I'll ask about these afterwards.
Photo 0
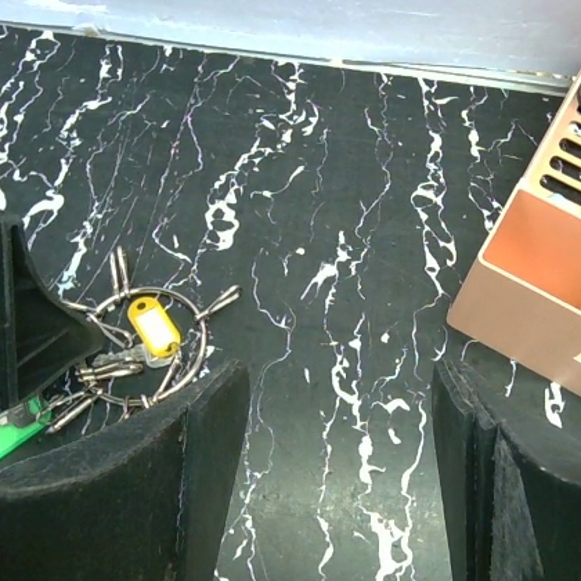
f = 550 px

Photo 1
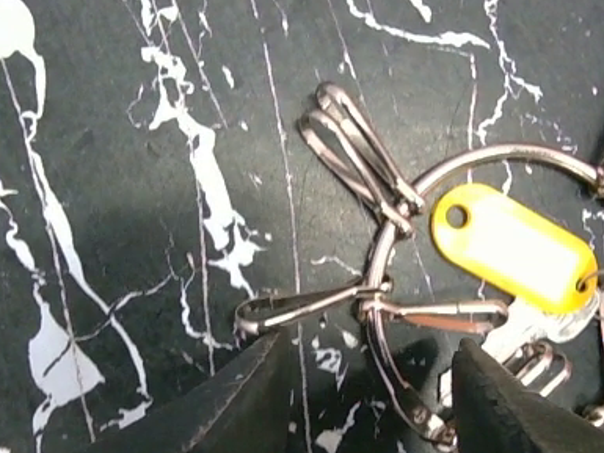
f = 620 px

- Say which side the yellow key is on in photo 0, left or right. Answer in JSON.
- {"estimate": "left"}
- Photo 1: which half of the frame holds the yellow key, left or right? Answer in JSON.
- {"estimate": "right"}
